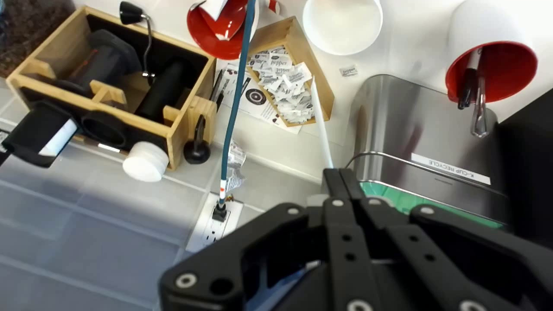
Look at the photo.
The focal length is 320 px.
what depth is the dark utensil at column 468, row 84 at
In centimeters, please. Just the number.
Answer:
39.0
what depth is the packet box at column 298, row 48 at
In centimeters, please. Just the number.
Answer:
48.7
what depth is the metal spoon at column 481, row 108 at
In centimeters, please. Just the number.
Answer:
38.9
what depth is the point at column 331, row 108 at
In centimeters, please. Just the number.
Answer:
58.1
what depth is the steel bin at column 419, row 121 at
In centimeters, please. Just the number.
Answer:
48.8
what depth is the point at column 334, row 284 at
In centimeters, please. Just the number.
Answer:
7.6
